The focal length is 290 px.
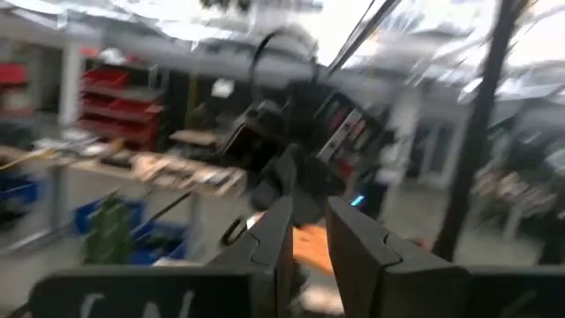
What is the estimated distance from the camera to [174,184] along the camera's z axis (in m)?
1.954

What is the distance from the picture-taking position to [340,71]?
460.9 centimetres

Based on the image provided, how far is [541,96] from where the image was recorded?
4168 millimetres

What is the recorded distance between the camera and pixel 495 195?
14.930 feet

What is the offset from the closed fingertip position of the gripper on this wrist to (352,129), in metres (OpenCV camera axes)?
(0.051, -0.048, 0.148)

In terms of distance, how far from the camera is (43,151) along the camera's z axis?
6.802ft

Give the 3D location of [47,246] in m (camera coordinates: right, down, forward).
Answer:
(-1.941, 0.689, 2.309)

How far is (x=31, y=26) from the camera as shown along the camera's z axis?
4.380m

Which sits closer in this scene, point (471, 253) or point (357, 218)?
point (357, 218)

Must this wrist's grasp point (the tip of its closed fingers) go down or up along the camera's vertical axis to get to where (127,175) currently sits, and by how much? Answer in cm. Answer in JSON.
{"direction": "down", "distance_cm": 7.6}

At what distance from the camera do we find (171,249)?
2.287 metres

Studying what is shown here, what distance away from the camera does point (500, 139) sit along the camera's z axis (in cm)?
444.4

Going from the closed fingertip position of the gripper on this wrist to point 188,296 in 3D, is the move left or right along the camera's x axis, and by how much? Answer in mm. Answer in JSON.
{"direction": "left", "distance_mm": 22}

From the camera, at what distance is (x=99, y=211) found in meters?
0.382

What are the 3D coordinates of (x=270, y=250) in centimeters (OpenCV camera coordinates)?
(-0.3, 2.0, 6.6)

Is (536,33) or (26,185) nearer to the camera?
(26,185)

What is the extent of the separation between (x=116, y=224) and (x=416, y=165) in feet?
15.931

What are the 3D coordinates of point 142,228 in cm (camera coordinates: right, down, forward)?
(-125.7, 58.9, 251.1)

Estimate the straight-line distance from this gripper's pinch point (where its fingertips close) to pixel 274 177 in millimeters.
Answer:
143

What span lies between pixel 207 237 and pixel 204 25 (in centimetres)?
345.3

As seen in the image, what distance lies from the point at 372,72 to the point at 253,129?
185.90 inches

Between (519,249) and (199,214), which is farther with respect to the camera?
(519,249)

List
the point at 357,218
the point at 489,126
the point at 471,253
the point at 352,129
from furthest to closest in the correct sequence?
the point at 471,253, the point at 489,126, the point at 352,129, the point at 357,218

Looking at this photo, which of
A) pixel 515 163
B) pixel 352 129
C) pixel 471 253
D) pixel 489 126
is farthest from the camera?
pixel 515 163

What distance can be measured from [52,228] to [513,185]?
5.910 m

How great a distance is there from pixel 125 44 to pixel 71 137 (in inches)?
116.98

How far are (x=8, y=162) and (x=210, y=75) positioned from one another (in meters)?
3.192
